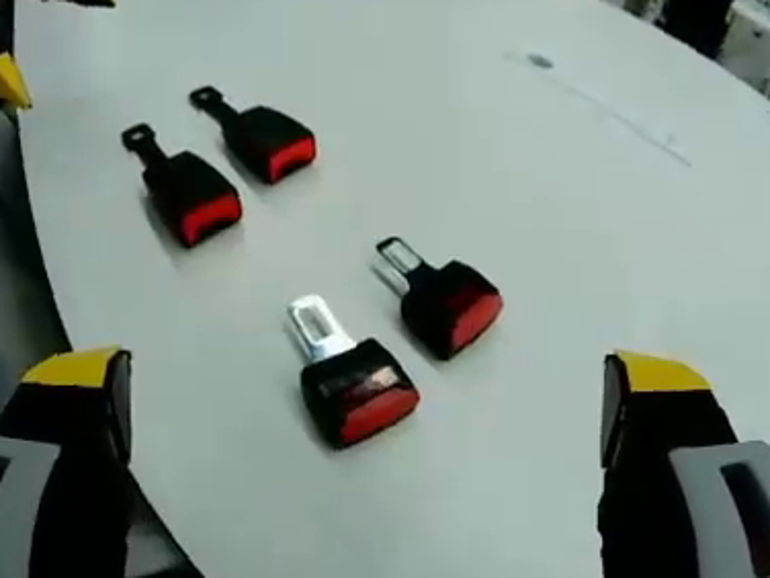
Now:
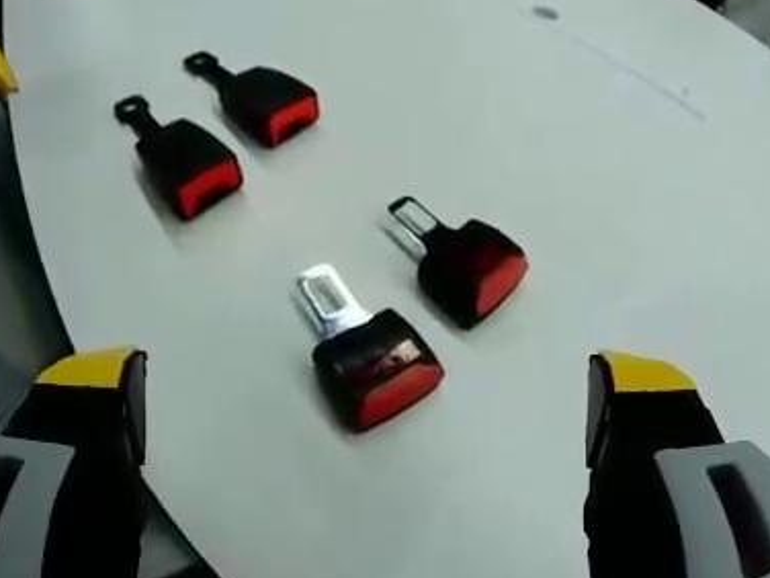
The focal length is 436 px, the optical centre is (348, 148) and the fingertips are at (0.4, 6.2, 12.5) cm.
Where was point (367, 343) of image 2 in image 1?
[350, 368]
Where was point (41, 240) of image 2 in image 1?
[46, 256]
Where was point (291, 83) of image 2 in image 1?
[291, 123]
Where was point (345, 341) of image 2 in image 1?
[330, 365]
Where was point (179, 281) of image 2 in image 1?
[179, 304]
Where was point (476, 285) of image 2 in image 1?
[453, 321]
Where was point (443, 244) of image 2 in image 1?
[425, 282]
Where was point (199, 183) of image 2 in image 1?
[201, 213]
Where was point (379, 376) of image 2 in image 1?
[360, 397]
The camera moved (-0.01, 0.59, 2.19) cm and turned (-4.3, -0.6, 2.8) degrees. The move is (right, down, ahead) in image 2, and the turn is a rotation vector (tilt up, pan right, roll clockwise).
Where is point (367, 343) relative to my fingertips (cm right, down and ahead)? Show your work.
In image 1: (350, 368)
Lens distortion: too large to triangulate
Depth by eye ≈ 19.2 cm
Right of the camera ≈ 0.9 cm
Down from the camera ≈ 9.2 cm
Offset = (right, down, depth) - fingertips = (0.9, 9.2, 19.2) - (0.4, 6.2, 12.5) = (0.5, 3.0, 6.7) cm
If I closed now, would that point be between the fingertips? no
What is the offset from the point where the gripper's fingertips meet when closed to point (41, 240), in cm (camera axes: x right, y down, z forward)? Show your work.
In image 1: (46, 256)
Lens distortion: too large to triangulate
Depth by eye ≈ 24.5 cm
Right of the camera ≈ -21.4 cm
Down from the camera ≈ 6.5 cm
Offset = (right, down, depth) - fingertips = (-21.4, 6.5, 24.5) - (0.4, 6.2, 12.5) = (-21.8, 0.3, 12.0) cm
If I closed now, would that point be between the fingertips? no
